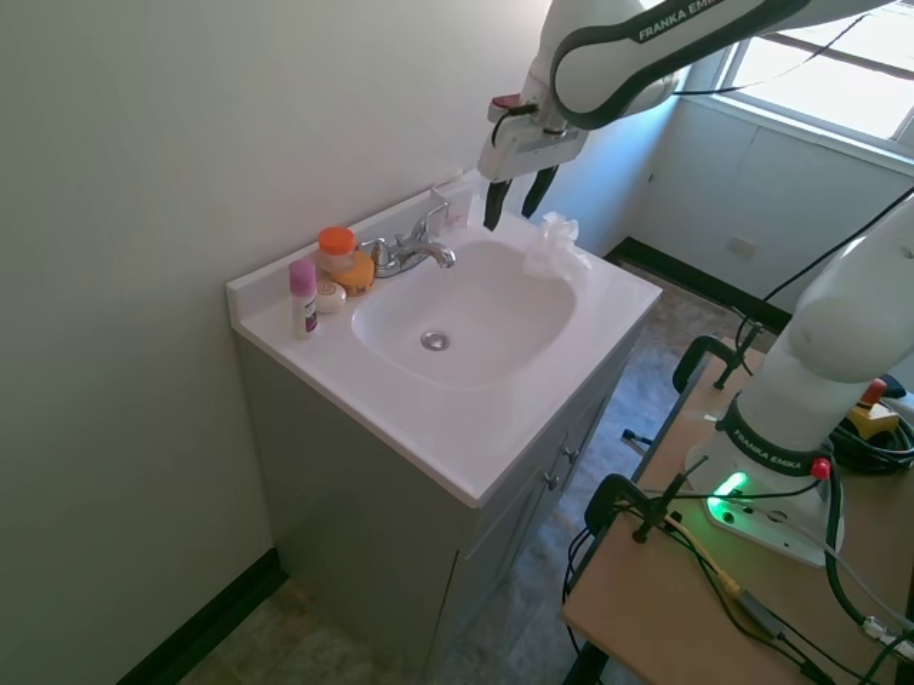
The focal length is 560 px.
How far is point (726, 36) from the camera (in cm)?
51.7
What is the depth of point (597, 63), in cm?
57.9
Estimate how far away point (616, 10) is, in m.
0.65
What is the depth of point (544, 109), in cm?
73.1
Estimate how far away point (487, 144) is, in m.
0.75
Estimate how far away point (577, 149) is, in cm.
85.5
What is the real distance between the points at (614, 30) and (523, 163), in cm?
23.6
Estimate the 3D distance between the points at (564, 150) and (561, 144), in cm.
1.7
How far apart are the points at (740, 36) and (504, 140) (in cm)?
28.9
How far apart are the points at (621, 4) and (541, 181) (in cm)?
27.5
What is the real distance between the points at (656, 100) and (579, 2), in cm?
14.3
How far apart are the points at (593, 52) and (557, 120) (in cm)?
15.9
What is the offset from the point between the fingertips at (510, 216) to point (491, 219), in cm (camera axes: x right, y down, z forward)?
-3.2, 1.3, -3.7
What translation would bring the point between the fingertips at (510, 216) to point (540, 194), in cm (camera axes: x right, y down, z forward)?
4.7, -3.3, -0.5
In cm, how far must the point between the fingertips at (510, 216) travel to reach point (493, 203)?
6.6
